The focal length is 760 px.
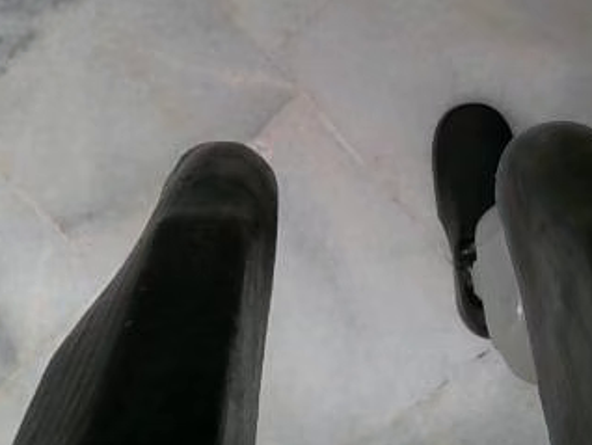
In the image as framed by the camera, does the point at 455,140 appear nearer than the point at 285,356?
Yes

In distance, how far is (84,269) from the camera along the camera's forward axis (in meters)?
0.701

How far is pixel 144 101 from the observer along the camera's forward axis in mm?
662

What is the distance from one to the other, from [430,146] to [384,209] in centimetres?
6.7

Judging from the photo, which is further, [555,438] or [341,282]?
[341,282]

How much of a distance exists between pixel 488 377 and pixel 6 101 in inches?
19.22

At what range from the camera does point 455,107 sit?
0.619 meters

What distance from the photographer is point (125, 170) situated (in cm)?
67.7

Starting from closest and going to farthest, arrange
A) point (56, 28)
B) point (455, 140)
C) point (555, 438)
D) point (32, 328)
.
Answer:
point (555, 438) → point (455, 140) → point (56, 28) → point (32, 328)

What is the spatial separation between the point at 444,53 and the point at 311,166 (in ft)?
0.483

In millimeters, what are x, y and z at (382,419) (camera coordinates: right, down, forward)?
(77, 171, 681)

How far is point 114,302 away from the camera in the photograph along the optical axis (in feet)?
0.233

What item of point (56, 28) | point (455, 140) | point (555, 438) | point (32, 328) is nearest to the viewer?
point (555, 438)

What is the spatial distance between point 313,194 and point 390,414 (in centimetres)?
20.4

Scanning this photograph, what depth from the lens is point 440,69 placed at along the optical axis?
2.019 feet

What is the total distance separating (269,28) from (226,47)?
0.133 ft

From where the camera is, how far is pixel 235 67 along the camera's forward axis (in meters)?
0.643

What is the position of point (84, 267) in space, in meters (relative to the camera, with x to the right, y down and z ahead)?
(-0.189, 0.039, 0.700)

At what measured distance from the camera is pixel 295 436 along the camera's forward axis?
697 mm

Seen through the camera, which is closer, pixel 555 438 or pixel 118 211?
pixel 555 438

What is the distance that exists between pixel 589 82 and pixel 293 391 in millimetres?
367

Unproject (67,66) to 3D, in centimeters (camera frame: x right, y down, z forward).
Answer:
(-20.0, -13.8, 66.7)

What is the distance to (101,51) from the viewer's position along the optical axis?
65.9 centimetres
